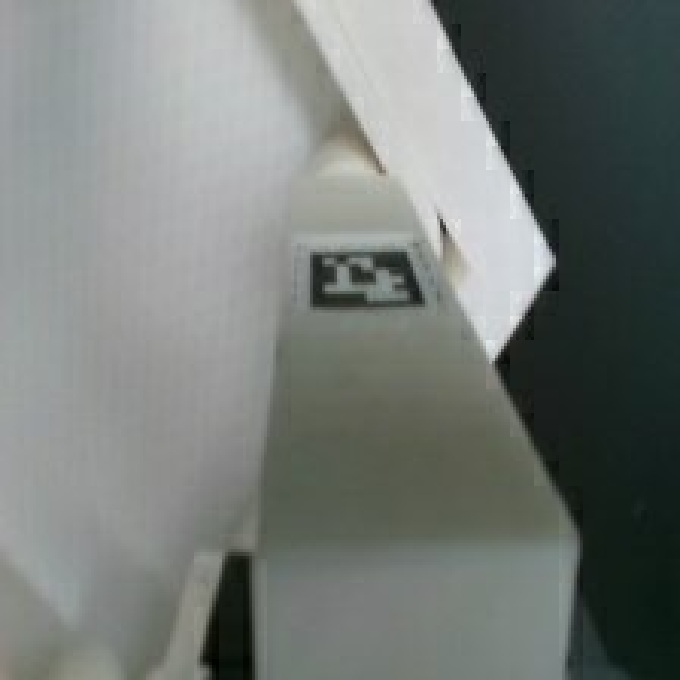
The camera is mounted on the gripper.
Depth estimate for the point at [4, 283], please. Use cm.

Approximately 17.8 cm.

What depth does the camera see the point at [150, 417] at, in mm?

Maybe 193 mm.

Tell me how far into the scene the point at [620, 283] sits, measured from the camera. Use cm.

Depth: 18.8 cm.

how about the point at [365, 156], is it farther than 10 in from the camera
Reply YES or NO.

NO.

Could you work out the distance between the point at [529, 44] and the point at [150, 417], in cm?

~16.3 cm

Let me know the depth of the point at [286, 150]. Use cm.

About 17.1 cm.

